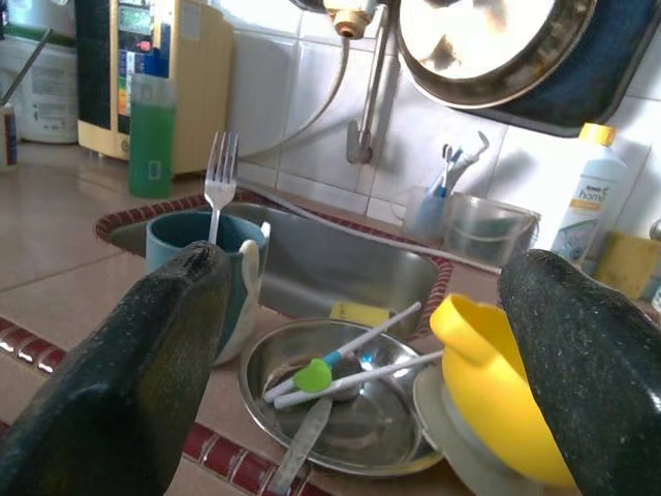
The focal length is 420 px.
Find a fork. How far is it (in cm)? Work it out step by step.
Position in the image: (221, 169)
Opposite edges: (204, 186), (235, 188)
Apparent size = sqrt((235 - 204)^2 + (188 - 186)^2) = 31 px
Real size ≈ 2.4 cm
Distance from the camera = focal length * real size / apparent size = 420 * 2.4 / 31 = 32.5 cm
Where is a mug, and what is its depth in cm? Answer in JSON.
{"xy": [176, 231], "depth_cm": 30.2}
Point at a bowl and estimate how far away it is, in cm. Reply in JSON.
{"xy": [485, 377], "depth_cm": 21.5}
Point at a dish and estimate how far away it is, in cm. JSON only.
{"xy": [482, 472], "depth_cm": 22.4}
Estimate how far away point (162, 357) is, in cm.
6.3
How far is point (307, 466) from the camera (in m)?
0.233
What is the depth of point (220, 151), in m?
0.337
